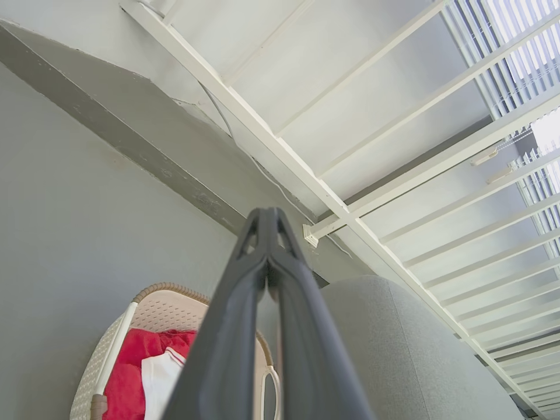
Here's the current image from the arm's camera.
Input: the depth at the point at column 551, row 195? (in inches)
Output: 37.6 in
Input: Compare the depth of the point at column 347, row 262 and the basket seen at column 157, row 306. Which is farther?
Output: the point at column 347, row 262
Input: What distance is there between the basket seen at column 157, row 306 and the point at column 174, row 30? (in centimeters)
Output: 59.4 cm
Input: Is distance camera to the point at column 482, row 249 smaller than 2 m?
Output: yes
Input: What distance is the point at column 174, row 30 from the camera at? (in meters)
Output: 0.609 m
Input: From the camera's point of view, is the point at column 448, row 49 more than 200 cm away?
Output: no
